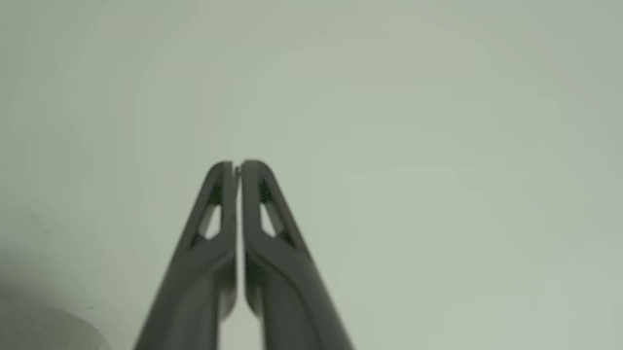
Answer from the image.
For the log: distance between pixel (485, 68) and the wall at (239, 52)? Round it.

0.31 m

Pixel (485, 68) closer than 0.3 m to the lens? (yes/no)

No

Compute the depth of the wall at (239, 52) in camera coordinates. Round it.

0.57 m

Pixel (9, 345): less than 1 m from camera? (yes/no)

Yes

